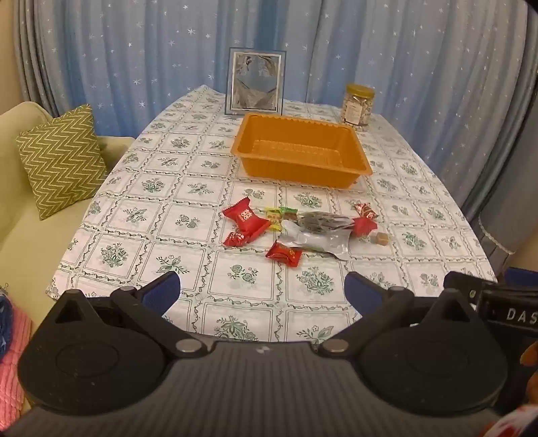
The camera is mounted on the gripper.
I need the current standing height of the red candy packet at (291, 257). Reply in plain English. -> It stands 1.7cm high.
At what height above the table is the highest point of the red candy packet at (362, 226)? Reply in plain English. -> It reaches 4.3cm.
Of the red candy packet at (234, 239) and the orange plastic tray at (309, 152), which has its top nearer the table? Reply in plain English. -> It's the red candy packet.
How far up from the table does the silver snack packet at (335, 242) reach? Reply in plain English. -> Its top is 2.5cm up.
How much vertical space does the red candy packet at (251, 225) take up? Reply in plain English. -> It's 2.9cm tall.
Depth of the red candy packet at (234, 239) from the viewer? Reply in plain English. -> Approximately 37.0cm.
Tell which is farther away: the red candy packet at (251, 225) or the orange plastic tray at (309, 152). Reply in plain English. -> The orange plastic tray sits farther back.
